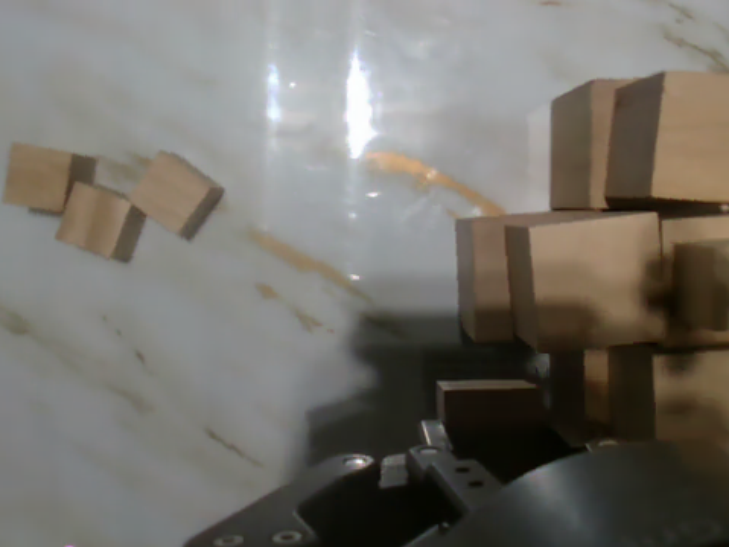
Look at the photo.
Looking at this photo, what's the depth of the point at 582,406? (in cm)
Estimated at 32.6 cm.
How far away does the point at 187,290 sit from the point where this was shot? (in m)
Close to 0.371 m.
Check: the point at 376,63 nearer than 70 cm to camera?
yes
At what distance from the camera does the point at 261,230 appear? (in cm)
Roughly 36.9 cm.
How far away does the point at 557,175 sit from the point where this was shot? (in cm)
The depth is 35.3 cm.
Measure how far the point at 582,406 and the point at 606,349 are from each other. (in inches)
Roughly 1.2 in.
